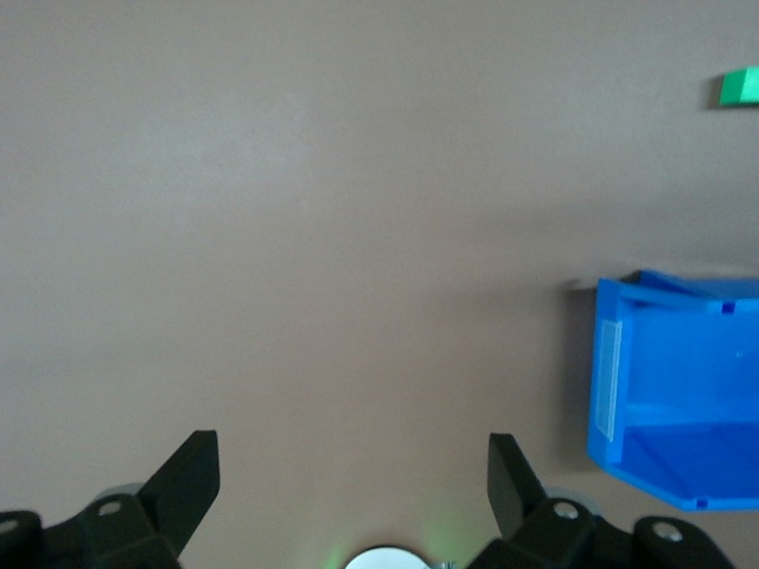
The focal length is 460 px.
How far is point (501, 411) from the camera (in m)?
0.64
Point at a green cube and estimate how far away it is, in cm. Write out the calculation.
Location: (733, 94)
Edges: (739, 70), (739, 103)
Apparent size = 103 - 70 = 33 px
Actual size ≈ 3.9 cm
Distance from the camera = focal length · actual size / apparent size = 460 · 3.9 / 33 = 54.4 cm
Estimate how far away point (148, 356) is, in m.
0.64
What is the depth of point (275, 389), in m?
0.64
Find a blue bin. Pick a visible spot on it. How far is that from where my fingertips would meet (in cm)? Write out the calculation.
Where the fingertips would meet: at (354, 463), depth ≈ 16.4 cm
Blue bin: at (673, 427), depth ≈ 63.7 cm
Ahead = object depth - fingertip depth = 63.7 - 16.4 = 47.3 cm
Right of the fingertips ≈ 41.5 cm
Down from the fingertips ≈ 13.0 cm
Total distance = √(ahead² + right² + down²) = √(47.3² + 41.5² + 13.0²) = 64.3 cm
